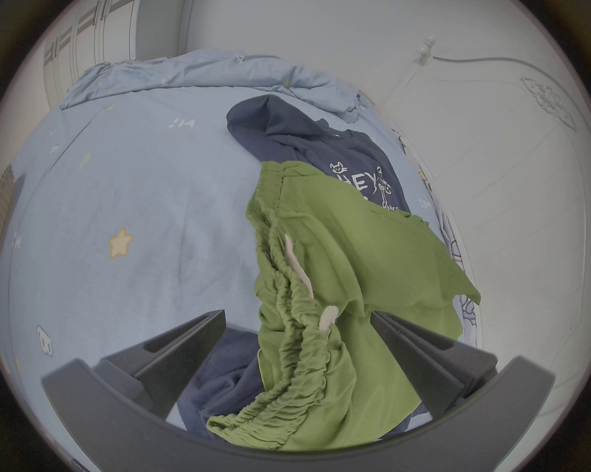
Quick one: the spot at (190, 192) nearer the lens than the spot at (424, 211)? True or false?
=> True.
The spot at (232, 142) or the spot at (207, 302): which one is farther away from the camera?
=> The spot at (232, 142).
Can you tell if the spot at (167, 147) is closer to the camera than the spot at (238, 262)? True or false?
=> False.
